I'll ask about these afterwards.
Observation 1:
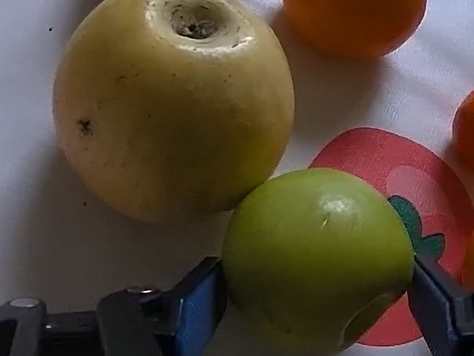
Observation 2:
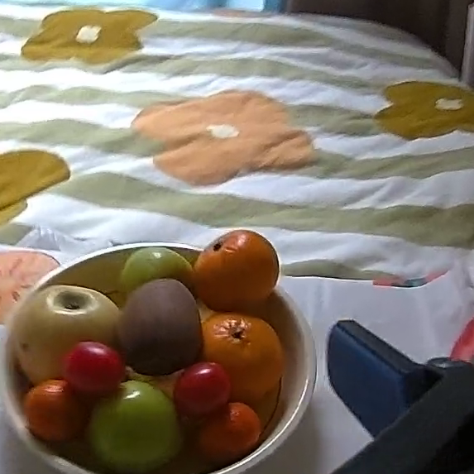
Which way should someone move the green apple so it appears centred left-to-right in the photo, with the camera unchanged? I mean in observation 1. left
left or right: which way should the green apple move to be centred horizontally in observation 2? right
